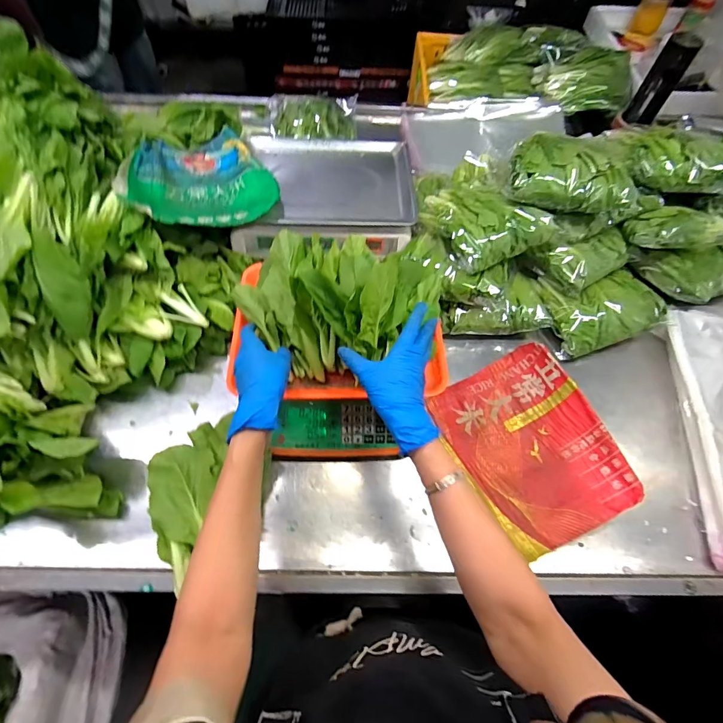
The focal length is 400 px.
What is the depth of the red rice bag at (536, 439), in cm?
59.7
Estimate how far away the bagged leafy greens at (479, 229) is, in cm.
68.3
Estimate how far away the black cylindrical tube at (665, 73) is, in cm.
94.5
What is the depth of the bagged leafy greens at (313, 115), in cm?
94.8
